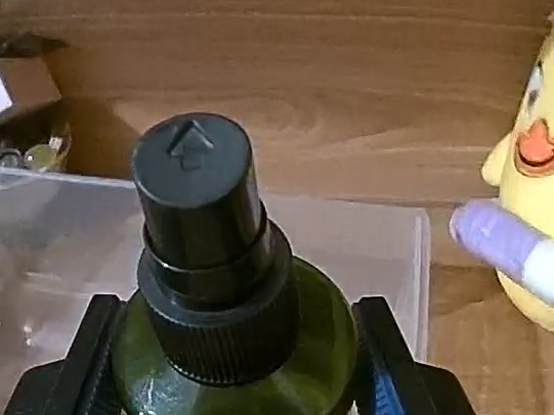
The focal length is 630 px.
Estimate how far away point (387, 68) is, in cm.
39.0
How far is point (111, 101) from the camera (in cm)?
44.1
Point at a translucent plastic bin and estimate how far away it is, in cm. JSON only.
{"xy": [19, 248], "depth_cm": 36.8}
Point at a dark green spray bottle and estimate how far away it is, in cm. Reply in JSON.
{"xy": [236, 340], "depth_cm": 8.3}
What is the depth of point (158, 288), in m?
0.086
